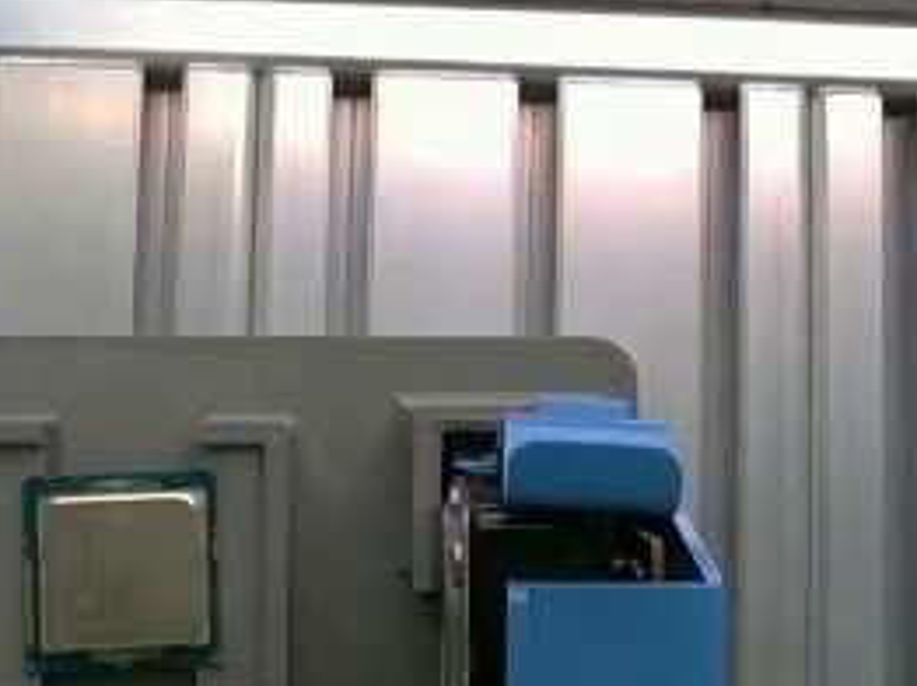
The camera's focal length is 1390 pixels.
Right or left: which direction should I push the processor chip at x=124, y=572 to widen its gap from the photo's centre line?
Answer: Left.
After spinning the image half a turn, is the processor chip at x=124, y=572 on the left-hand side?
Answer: No.
